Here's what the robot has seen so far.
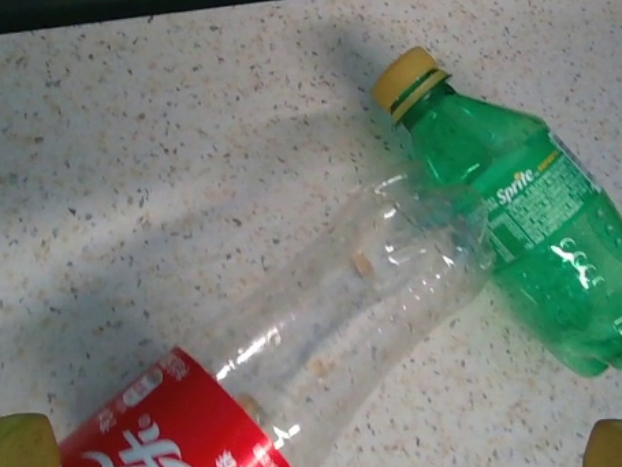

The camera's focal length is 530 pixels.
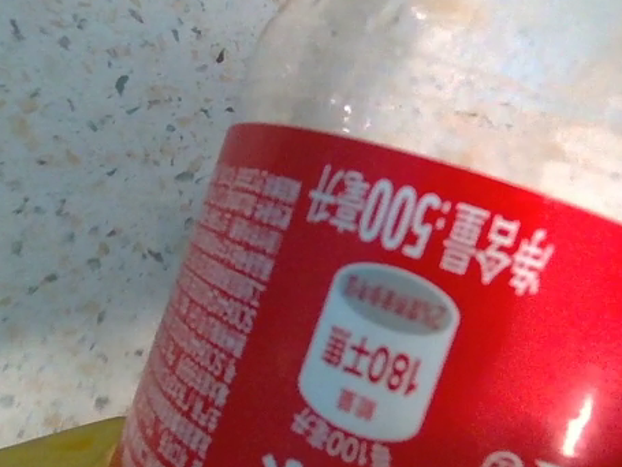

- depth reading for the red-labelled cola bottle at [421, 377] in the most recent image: 5.2 centimetres.
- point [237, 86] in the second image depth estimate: 12.8 centimetres.
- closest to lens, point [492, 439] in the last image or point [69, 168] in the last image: Point [492, 439] in the last image.
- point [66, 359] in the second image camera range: 12.2 centimetres.
